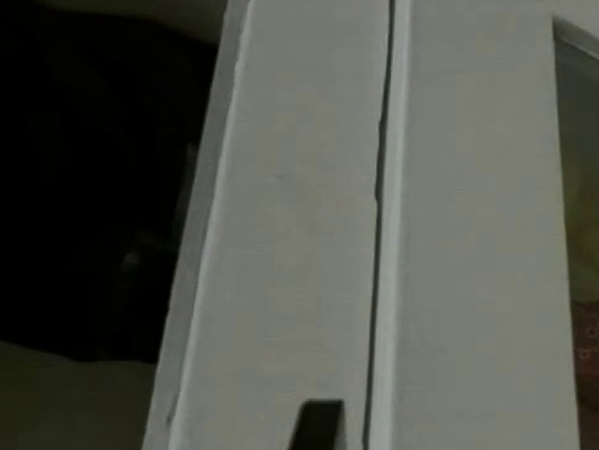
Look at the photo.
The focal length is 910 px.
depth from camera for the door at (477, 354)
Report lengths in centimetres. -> 22
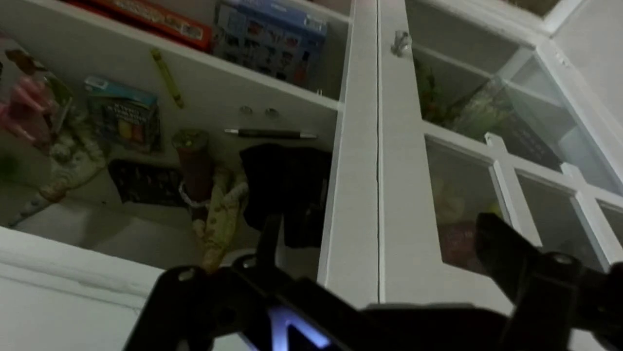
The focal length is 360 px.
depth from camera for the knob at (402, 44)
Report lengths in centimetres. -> 54
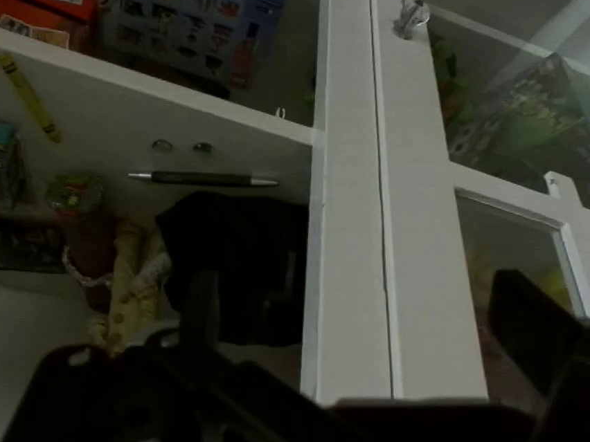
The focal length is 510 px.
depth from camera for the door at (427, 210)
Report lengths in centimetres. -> 36
